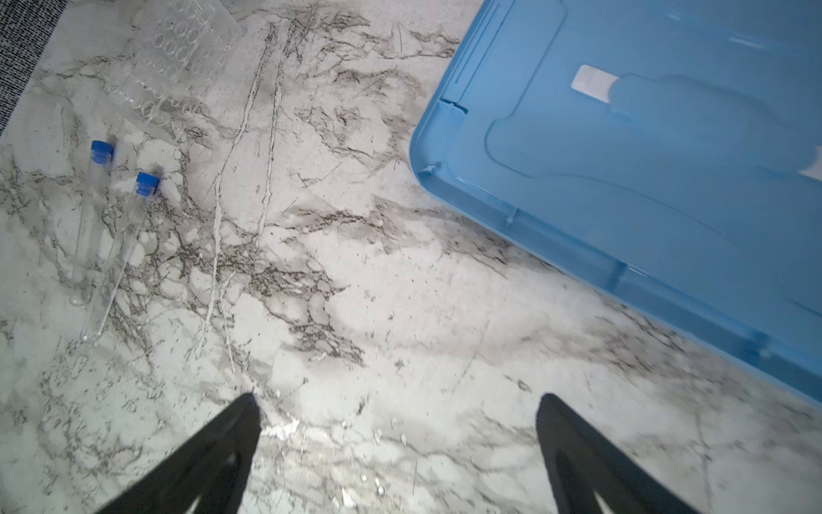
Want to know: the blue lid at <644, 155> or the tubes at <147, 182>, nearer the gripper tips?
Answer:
The blue lid
